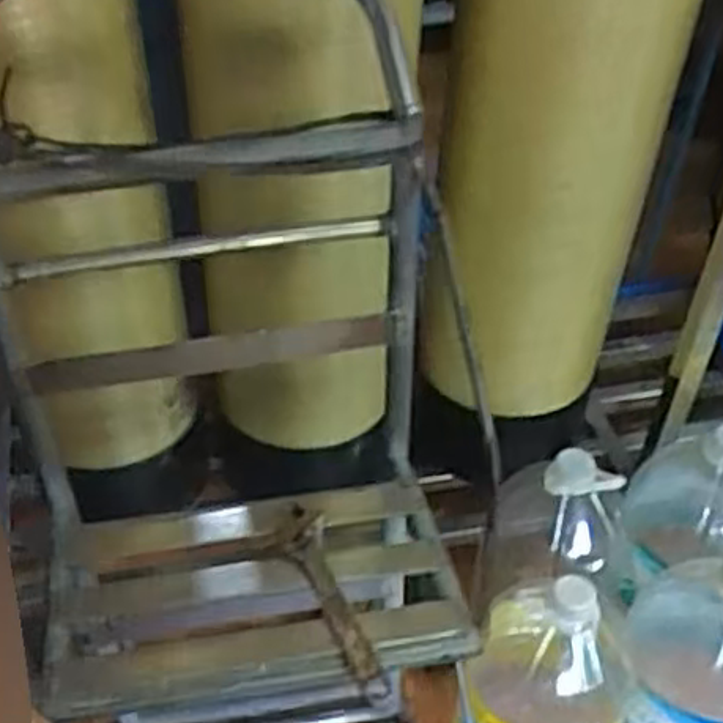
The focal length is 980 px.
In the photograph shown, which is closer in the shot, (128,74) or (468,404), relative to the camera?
(128,74)

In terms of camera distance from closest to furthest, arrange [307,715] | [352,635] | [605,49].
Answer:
[352,635], [605,49], [307,715]

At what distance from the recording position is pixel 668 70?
115.8cm

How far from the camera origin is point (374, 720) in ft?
4.661

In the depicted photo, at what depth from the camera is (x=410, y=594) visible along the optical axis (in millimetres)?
938

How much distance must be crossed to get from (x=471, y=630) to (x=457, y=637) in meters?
0.014

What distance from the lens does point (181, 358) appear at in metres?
0.925

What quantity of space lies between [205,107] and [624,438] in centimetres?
95.8

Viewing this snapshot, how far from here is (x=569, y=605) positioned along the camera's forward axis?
1.076 metres

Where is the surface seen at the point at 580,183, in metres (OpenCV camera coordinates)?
(0.248, -0.201, 1.165)

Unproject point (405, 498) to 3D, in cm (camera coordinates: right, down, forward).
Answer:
(4.4, 14.1, 99.9)

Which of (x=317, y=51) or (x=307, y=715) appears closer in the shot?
(x=317, y=51)

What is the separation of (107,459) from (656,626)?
30.54 inches

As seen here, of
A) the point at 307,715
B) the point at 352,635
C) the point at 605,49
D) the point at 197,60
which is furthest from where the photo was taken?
the point at 307,715

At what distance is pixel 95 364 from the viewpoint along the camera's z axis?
91.1 centimetres

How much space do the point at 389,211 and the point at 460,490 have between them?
0.812 metres

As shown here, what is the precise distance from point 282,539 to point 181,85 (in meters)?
0.471

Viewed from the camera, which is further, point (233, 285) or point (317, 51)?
point (233, 285)

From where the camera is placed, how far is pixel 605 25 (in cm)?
106.1

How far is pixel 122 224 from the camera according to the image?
3.221 feet

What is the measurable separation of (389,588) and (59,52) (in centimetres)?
60.8

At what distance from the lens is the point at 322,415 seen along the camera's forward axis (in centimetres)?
131.8

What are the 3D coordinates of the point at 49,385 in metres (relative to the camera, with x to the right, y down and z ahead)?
(-0.293, 0.022, 0.900)
